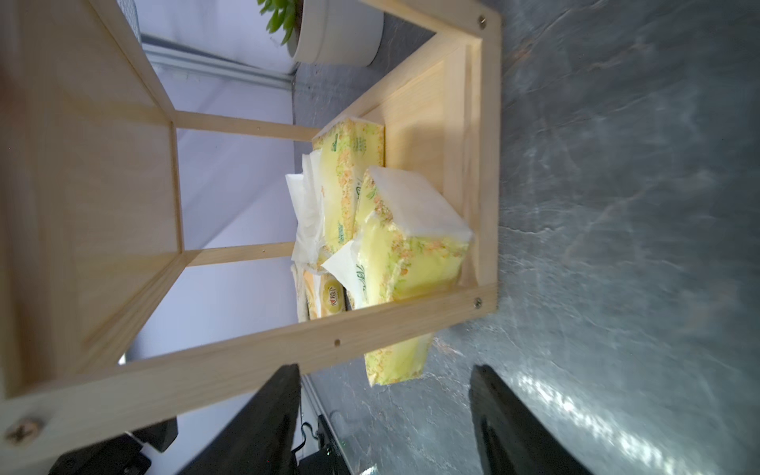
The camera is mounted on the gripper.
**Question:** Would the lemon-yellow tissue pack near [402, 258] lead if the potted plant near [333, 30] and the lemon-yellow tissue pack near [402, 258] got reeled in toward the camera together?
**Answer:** yes

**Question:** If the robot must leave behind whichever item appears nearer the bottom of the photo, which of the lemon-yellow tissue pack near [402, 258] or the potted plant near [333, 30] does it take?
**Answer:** the potted plant

